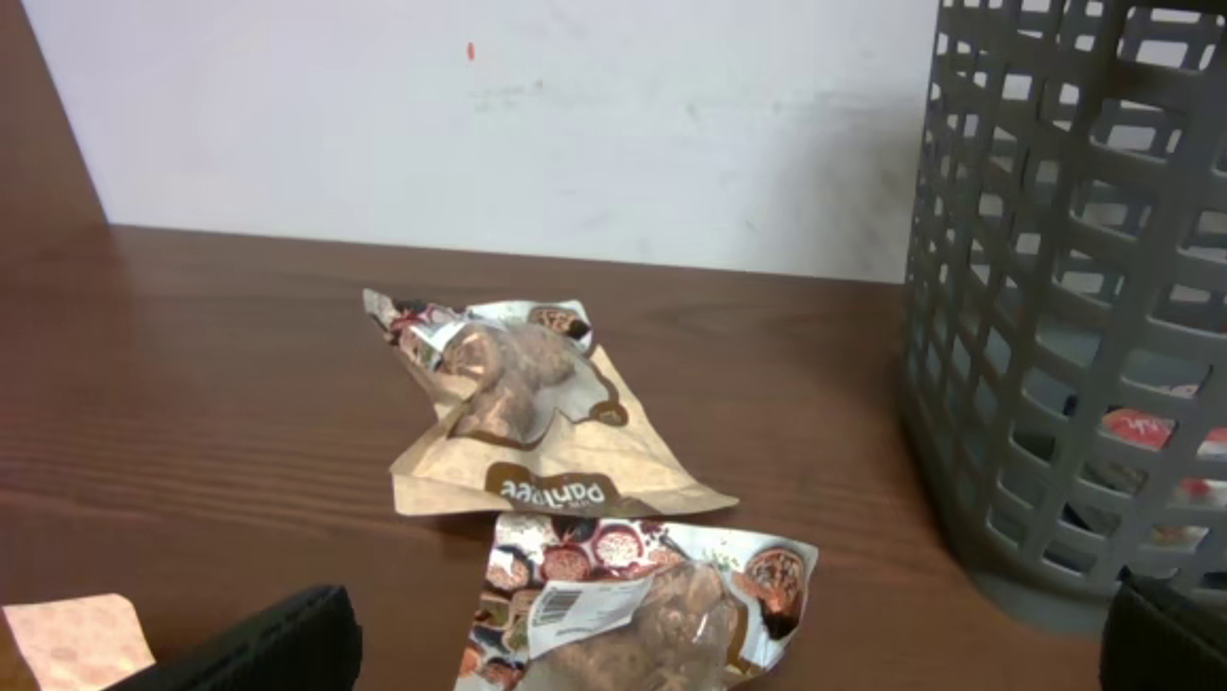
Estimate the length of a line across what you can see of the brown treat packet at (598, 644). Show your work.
Real span ≈ 12.0 cm
Edge pixels: (472, 636), (780, 656)
Apparent span = √((780 − 472)² + (656 − 636)²) = 309 px
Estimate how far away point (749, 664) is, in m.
0.239
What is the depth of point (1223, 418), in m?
0.214
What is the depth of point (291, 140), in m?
0.583
